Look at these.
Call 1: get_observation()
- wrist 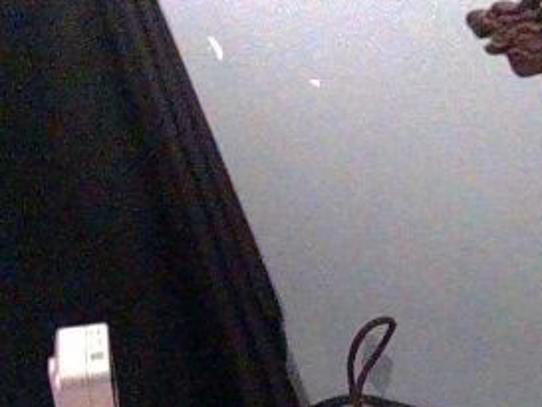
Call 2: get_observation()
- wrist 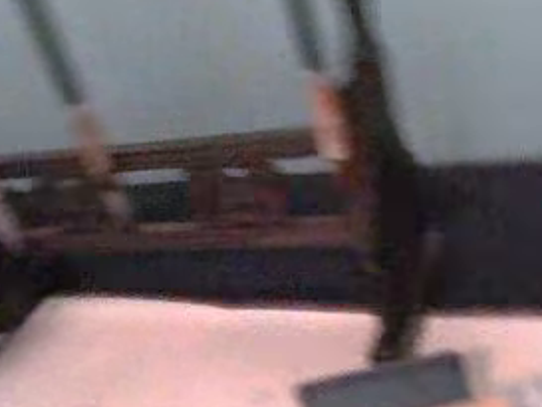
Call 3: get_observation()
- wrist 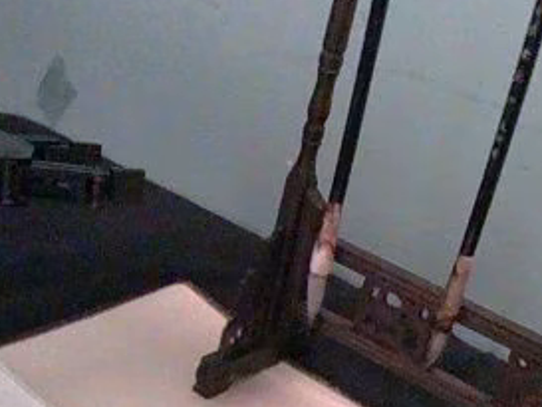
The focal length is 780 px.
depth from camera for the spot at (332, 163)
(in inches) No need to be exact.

26 in

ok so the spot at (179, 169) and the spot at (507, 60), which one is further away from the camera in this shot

the spot at (179, 169)

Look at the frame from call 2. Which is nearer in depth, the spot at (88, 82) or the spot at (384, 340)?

the spot at (384, 340)

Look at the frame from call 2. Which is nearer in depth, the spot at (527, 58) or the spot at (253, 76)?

the spot at (527, 58)

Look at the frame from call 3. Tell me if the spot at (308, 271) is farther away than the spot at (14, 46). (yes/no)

no

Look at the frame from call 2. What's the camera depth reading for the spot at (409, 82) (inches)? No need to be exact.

20 in

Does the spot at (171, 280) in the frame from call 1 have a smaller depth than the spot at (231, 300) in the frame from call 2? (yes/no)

no

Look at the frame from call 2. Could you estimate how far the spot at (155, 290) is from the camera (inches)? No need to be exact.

19 in

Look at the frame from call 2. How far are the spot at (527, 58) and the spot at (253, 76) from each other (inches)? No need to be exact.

7 in

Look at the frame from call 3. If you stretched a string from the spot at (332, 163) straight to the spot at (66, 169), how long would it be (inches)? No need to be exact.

12 in

